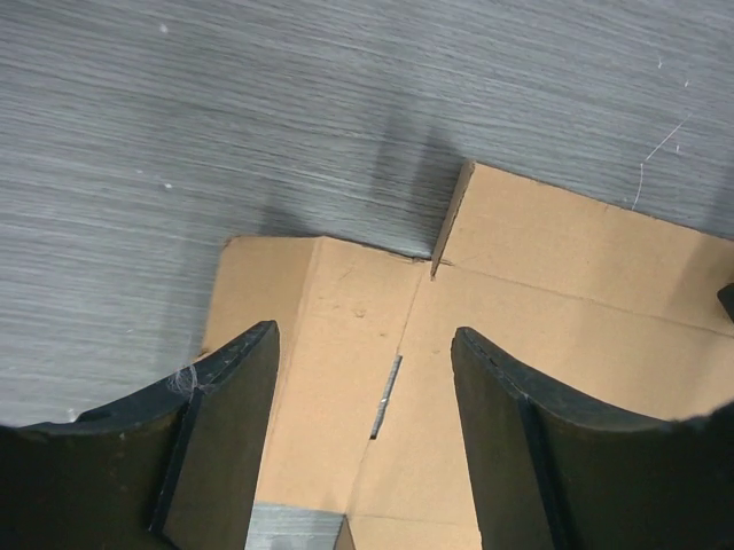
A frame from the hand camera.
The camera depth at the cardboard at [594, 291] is 28cm.
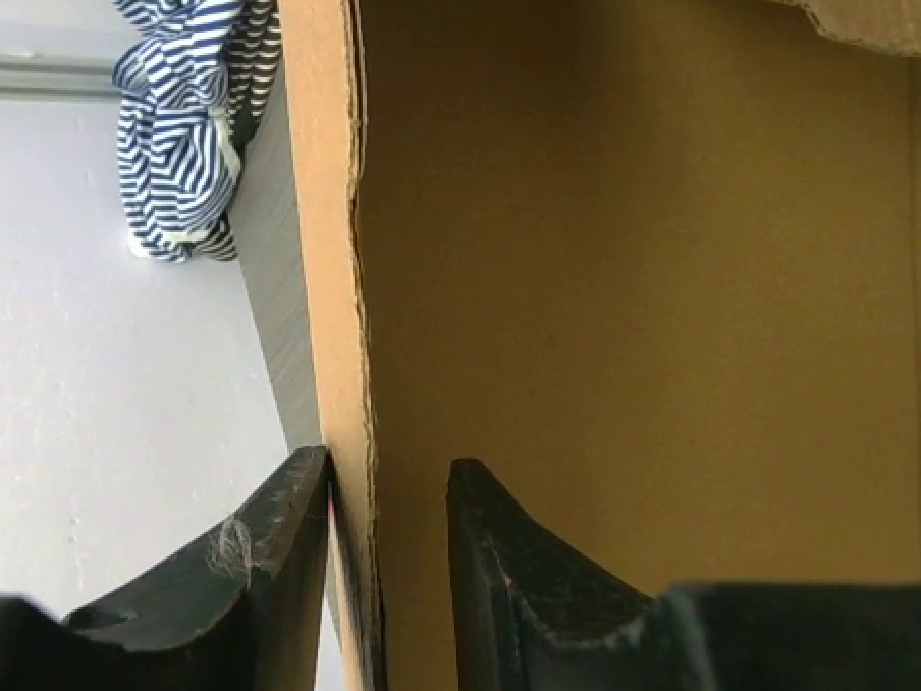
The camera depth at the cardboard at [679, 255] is 17cm.
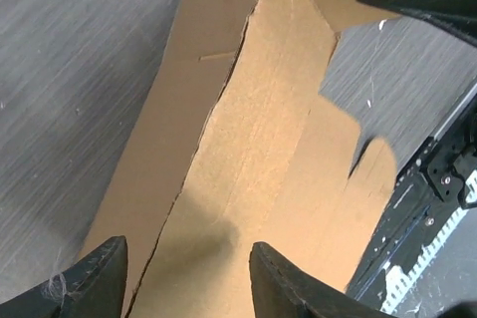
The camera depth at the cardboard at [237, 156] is 15cm.
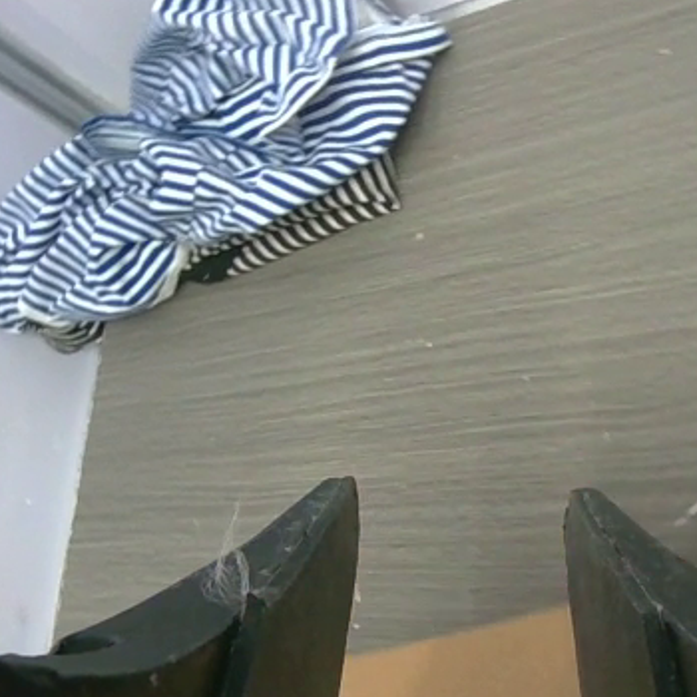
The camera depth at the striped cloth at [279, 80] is 46cm.
